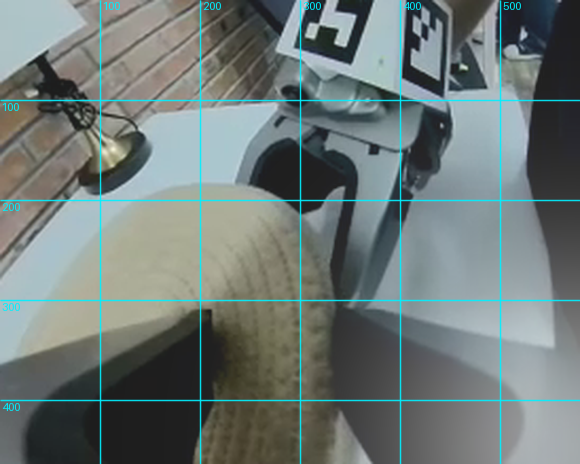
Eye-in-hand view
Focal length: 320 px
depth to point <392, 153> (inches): 6.5
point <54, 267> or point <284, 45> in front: point <284, 45>
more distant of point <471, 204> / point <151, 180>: point <151, 180>
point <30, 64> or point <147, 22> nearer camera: point <30, 64>
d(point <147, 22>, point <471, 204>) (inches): 26.4
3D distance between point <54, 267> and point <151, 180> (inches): 7.0
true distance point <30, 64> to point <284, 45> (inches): 17.5
